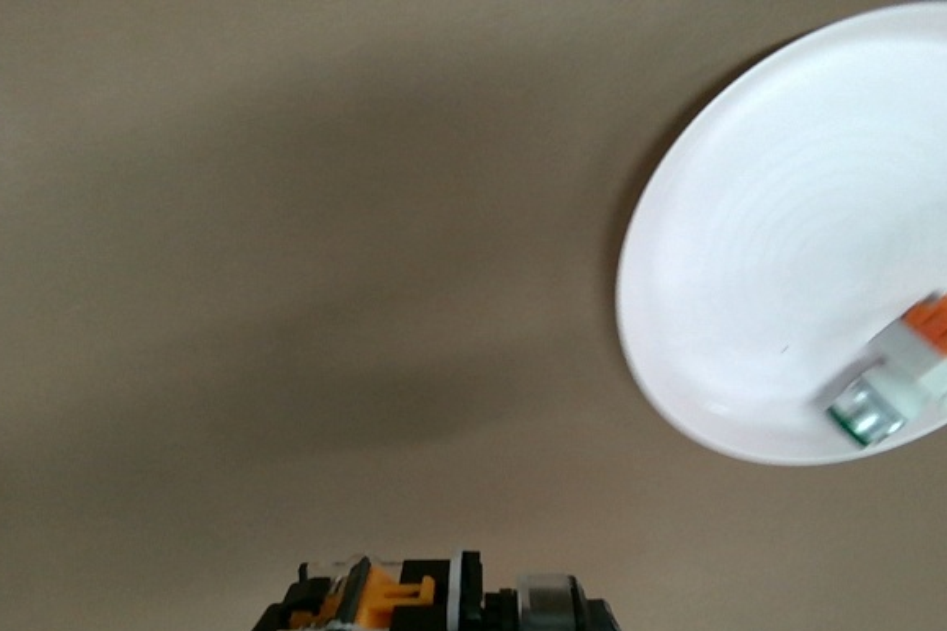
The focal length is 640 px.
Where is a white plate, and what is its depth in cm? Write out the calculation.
Location: (826, 195)
Opposite edges: (807, 36), (807, 463)
Size in the image = 463 − 36 = 427 px
Physical size ≈ 18.1 cm
Depth = focal length × physical size / size in the image = 640 × 18.1 / 427 = 27.1 cm
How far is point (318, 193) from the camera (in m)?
0.257
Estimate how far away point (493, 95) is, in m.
0.237
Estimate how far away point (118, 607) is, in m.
0.389
